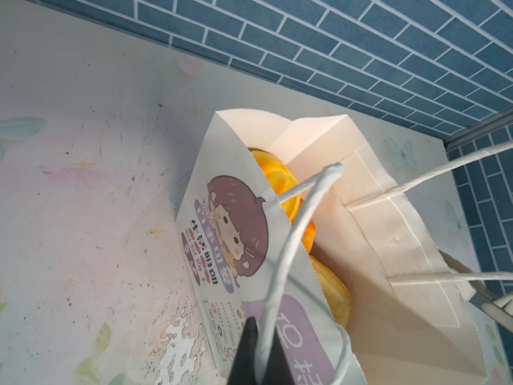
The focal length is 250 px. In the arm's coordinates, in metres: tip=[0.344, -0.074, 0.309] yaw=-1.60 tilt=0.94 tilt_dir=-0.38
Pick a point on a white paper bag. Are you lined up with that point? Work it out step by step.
White paper bag: at (221, 210)
Where the gripper would land if lowered straight down: (165, 302)
Error right in the image ≈ 0.005 m
Error up in the image ≈ 0.061 m
Image right, in the arm's axes = (cos(yaw), sin(yaw)) = (cos(-1.60), sin(-1.60)) = (-0.029, -1.000)
Image up, in the arm's axes = (-sin(yaw), cos(yaw)) = (1.000, -0.029)
Move = error right × image right + error up × image up = 0.005 × (-0.029, -1.000) + 0.061 × (1.000, -0.029) = (0.061, -0.007) m
Goal = tip + move = (0.344, -0.074) + (0.061, -0.007) = (0.405, -0.081) m
Distance to move = √(0.061² + (-0.007)²) = 0.061 m
Lined up (within 0.02 m)? 0.061 ≥ 0.02, so no
